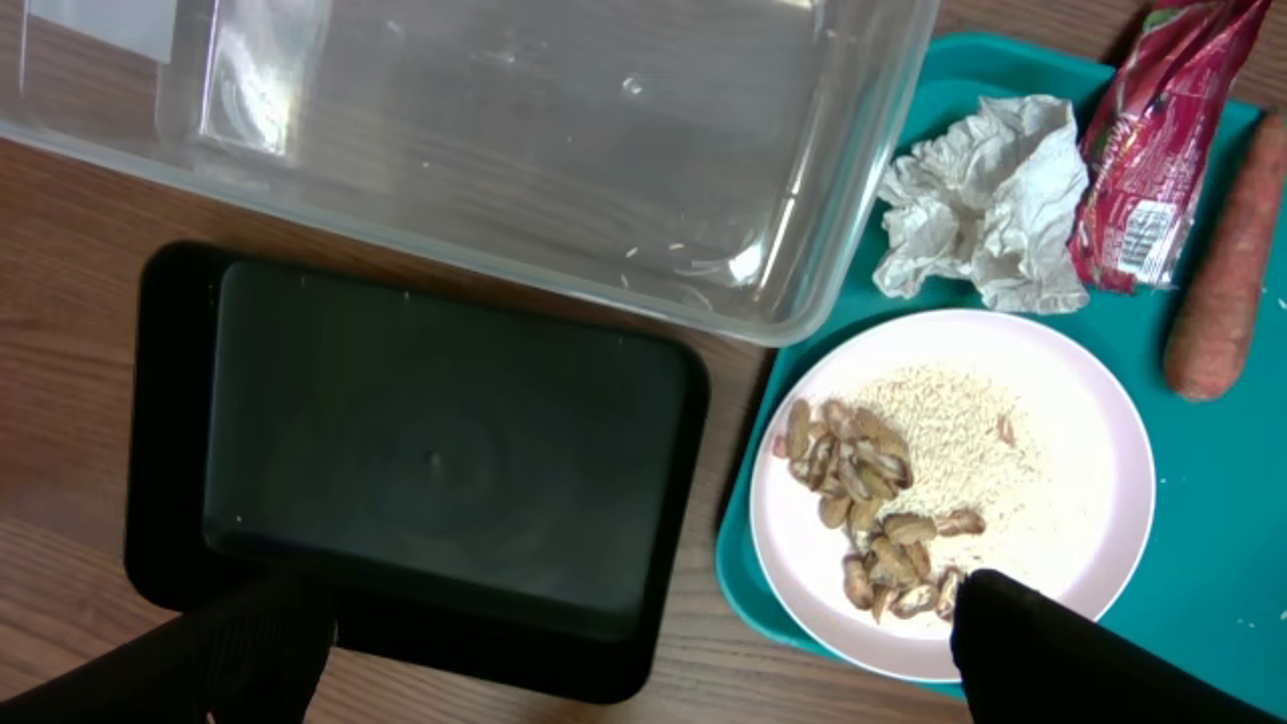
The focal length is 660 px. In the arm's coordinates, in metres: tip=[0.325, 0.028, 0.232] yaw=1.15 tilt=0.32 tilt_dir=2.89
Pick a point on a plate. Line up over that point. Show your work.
Plate: pixel (998, 344)
Going straight down, the gripper lands at: (670, 367)
Error right in the picture ≈ 0.153 m
Error up in the picture ≈ 0.016 m
Picture right, in the arm's axes = (cos(yaw), sin(yaw)) = (cos(1.15), sin(1.15)) = (0.408, 0.913)
Picture up, in the arm's axes = (-sin(yaw), cos(yaw)) = (-0.913, 0.408)
Move = error right · picture right + error up · picture up = 0.153 · (0.408, 0.913) + 0.016 · (-0.913, 0.408) = (0.048, 0.146) m
New position = tip + move = (0.325, 0.028) + (0.048, 0.146) = (0.373, 0.174) m
Length of the move = √(0.048² + 0.146²) = 0.154 m
Already lined up (within 0.02 m)? 0.154 ≥ 0.02, so no
